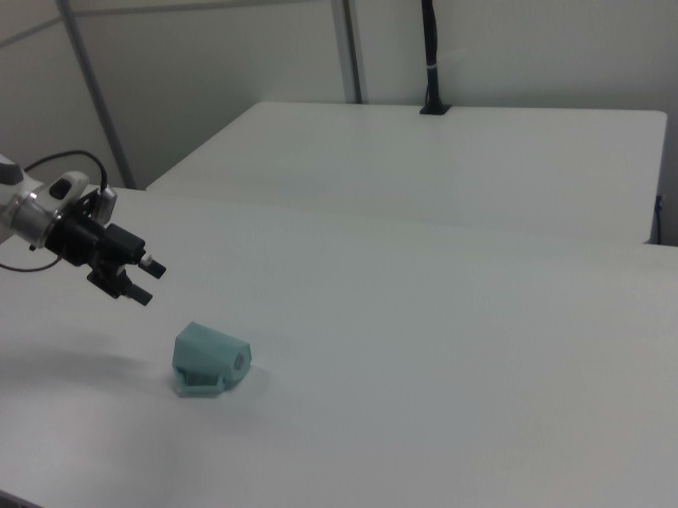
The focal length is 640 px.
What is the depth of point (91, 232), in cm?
97.4
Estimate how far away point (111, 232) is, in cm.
95.4
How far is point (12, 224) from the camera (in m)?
0.958
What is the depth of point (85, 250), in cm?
97.0
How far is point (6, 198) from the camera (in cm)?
88.9
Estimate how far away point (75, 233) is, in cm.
96.5
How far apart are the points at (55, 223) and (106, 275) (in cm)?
10.9
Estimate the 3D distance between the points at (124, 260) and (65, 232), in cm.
9.6
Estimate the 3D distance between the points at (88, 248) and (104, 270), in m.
0.047
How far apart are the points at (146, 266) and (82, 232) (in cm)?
10.9
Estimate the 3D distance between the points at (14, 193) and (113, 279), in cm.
20.1
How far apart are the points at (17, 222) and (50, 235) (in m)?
0.048
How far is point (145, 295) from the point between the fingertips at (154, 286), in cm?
4.4
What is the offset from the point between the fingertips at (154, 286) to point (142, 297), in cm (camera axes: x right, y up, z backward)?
-2.7, -2.0, -2.8
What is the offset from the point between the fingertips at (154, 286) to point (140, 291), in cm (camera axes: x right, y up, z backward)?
-3.2, -1.0, -3.2
